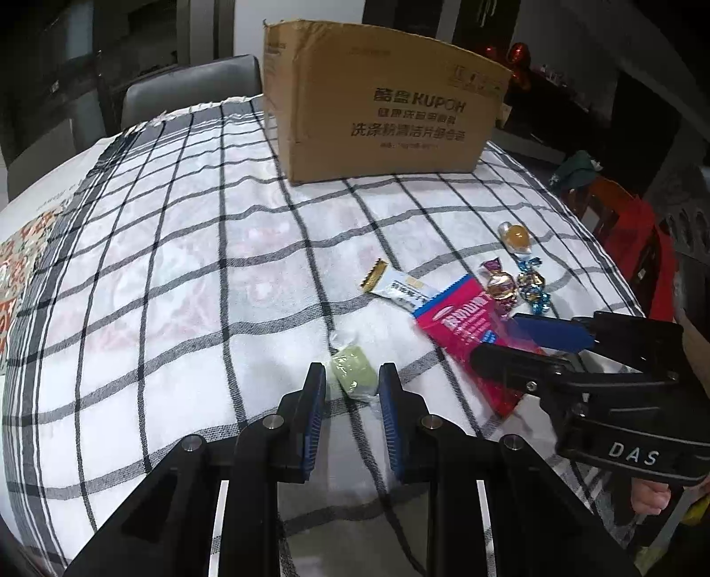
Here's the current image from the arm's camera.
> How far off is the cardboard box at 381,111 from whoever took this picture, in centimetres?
Roughly 19.0 cm
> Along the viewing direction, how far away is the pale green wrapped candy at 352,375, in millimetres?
Roughly 128 mm
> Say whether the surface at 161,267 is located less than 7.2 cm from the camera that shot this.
No
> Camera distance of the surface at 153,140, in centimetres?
Roughly 30.9 cm
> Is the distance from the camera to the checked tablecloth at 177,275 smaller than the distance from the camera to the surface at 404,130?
Yes
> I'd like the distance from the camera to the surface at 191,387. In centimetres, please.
Roughly 12.1 cm
